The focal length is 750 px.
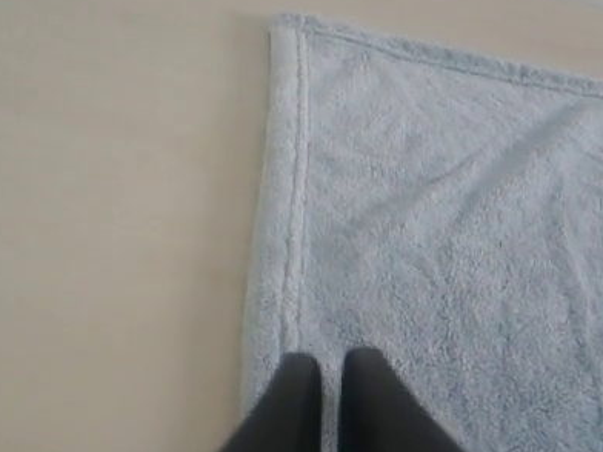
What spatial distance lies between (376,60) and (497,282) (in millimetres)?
196

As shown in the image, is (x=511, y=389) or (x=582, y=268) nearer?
(x=511, y=389)

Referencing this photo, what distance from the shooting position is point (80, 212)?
1.141 ft

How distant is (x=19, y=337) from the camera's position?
29.4cm

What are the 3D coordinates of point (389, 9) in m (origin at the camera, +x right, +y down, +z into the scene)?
(0.066, -0.161, 0.566)

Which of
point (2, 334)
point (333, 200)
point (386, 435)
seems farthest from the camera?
point (333, 200)

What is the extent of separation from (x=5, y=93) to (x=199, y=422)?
0.22 metres

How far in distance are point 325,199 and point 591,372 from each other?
0.488 feet

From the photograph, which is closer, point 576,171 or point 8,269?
point 8,269

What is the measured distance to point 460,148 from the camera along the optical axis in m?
0.44

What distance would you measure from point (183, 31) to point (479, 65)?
0.20 meters

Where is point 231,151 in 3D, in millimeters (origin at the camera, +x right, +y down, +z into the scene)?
(-37, -39, 398)

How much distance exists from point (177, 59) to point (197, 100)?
0.145 ft

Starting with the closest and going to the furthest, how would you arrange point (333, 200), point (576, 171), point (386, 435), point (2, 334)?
point (386, 435), point (2, 334), point (333, 200), point (576, 171)

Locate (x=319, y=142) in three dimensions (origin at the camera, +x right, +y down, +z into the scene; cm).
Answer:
(1.0, -4.6, 41.5)

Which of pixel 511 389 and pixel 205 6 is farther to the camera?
pixel 205 6

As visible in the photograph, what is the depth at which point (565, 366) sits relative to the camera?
1.084 ft

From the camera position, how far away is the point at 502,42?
56.6 centimetres

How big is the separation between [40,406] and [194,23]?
0.29m

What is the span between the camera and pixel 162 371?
0.29 meters

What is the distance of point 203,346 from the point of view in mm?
306

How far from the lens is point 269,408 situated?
0.10 meters

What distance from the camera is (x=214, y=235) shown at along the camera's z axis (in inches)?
13.82
